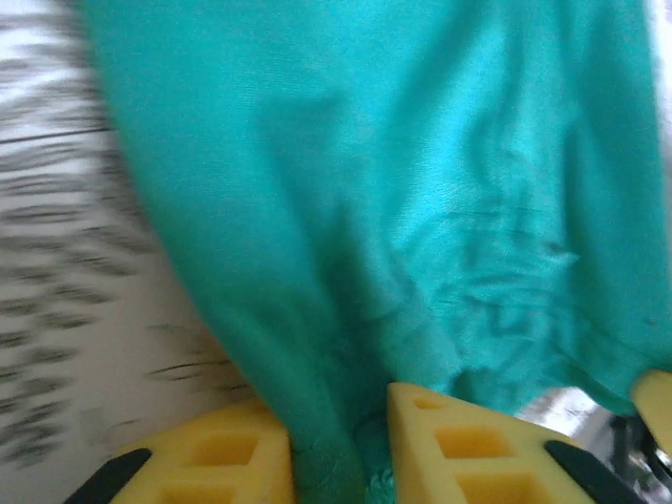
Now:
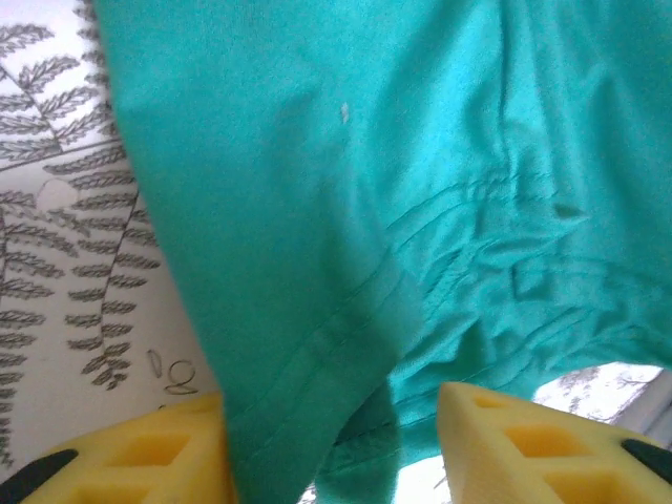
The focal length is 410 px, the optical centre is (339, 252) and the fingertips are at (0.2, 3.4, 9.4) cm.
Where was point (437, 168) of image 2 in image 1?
[436, 194]
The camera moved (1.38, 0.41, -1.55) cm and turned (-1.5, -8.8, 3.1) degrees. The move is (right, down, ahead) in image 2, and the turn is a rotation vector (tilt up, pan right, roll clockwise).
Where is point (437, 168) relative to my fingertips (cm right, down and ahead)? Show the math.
Match in image 1: (436, 194)
Lens distortion: small
Without the rotation = (436, 194) rotated by (1.5, 8.8, -3.1) degrees = (502, 173)
Shift in x = 502 - 437 = 65 px
Pixels from centre = 502 - 339 = 163 px
Depth = (focal length · move right - pixels from centre · move ahead) / shift = (410 · 1.38 - 163 · (-1.55)) / 65 = (565.8 - (-252.65)) / 65 = 818.45 / 65 = 12.6 cm
Right of the camera = (x - centre x) · depth / focal length = (437 - 339) · 12.6 / 410 = 3.0 cm
Down from the camera = (y - centre y) · depth / focal length = (168 - 252) · 12.6 / 410 = -2.6 cm
From the fingertips = (right, down, depth) - fingertips = (3.0, -2.6, 12.6) - (0.2, 3.4, 9.4) = (2.8, -6.0, 3.2) cm
Would the fingertips close on that exact spot? no
